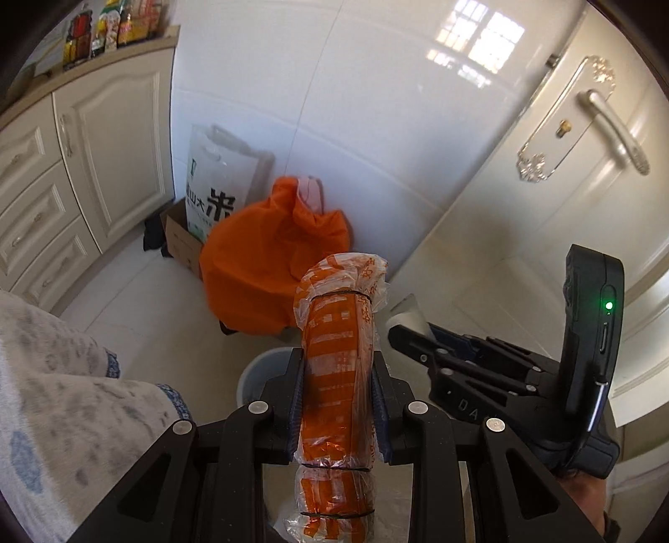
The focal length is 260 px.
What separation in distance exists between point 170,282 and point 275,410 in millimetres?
967

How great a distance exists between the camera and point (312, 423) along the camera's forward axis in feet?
0.32

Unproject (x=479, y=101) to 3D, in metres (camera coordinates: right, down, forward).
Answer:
(0.244, -0.328, 0.307)

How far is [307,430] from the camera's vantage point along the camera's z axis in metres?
0.10

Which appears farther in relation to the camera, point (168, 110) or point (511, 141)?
point (168, 110)

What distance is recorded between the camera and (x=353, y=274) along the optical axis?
0.14 metres

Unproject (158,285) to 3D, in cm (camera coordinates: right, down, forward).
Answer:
(-66.1, -2.8, 81.0)

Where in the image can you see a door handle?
(617, 127)

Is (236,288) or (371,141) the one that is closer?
(371,141)

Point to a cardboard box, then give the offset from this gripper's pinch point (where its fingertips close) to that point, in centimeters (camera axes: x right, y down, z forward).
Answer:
(180,242), offset (-53.6, -20.7, 64.2)

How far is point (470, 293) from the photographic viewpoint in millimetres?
446

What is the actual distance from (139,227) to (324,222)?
0.84 m

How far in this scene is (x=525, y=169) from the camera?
25.3 centimetres

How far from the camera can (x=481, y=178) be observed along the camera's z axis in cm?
30.3

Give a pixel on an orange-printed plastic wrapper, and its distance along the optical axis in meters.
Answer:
(339, 355), 0.109 meters

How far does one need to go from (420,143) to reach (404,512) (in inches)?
42.72

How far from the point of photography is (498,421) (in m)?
0.07

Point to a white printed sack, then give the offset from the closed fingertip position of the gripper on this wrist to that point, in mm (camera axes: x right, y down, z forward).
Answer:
(218, 184), offset (-304, -313, 451)

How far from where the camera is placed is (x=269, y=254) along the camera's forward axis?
58.1cm

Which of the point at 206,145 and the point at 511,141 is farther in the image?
the point at 206,145

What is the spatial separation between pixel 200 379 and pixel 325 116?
806 millimetres
